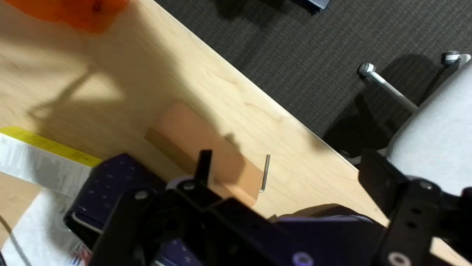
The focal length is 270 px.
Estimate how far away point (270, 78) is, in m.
1.124
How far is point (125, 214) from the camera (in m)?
0.097
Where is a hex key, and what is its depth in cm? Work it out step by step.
Location: (265, 173)
Opposite edges: (262, 192), (269, 154)
Size in pixels = sqrt((269 - 262)**2 + (192 - 154)**2) = 39 px
Actual size ~ 5.8 cm
Distance = focal length * actual size / size in pixels = 270 * 5.8 / 39 = 40.2 cm
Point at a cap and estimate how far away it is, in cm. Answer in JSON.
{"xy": [325, 210], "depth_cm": 39.6}
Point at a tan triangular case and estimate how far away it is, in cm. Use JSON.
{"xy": [206, 140], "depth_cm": 34.8}
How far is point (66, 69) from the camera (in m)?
0.361
